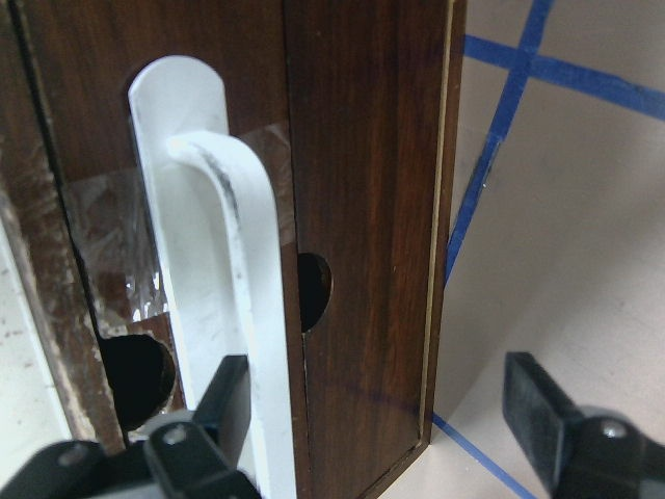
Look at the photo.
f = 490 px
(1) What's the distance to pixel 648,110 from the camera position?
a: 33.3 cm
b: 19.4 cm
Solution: b
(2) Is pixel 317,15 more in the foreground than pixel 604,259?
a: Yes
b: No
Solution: a
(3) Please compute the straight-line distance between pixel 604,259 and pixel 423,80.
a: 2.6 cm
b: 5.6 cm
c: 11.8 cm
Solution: c
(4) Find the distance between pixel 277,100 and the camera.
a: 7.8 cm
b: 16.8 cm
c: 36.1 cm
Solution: b
